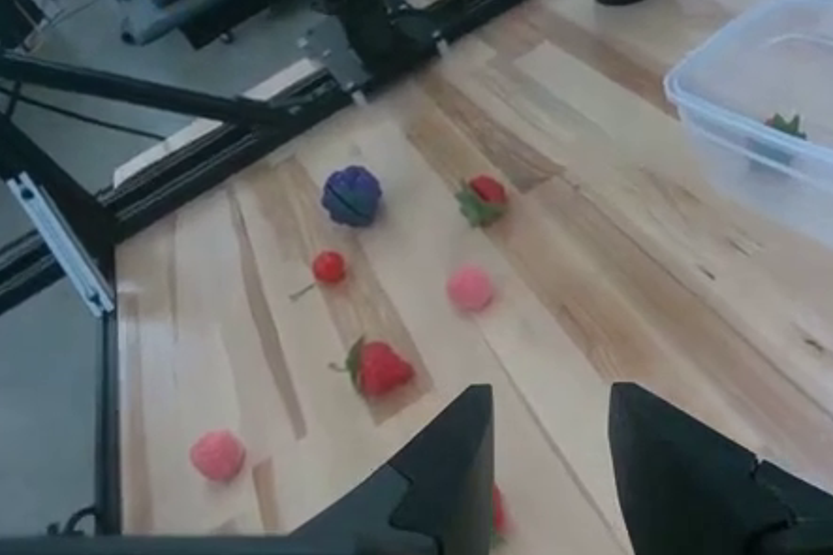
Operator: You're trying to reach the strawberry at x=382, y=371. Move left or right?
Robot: It's left for the strawberry at x=382, y=371.
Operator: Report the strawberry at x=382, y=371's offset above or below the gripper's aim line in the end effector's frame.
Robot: Move 0.125 meters down.
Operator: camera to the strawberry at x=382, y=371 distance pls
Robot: Close to 0.394 meters.
